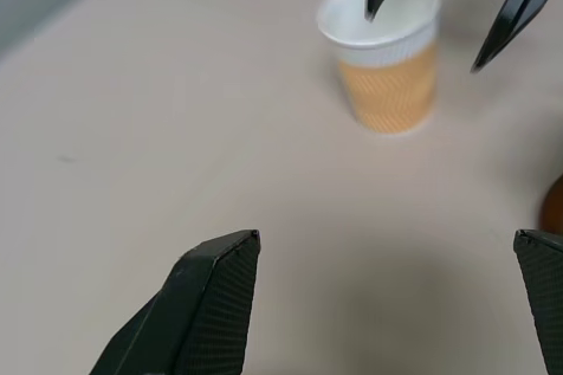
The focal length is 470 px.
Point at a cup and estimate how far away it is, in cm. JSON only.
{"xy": [386, 53], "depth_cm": 26.7}
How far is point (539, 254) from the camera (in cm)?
9.3
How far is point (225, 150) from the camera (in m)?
0.36
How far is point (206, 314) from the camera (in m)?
0.07
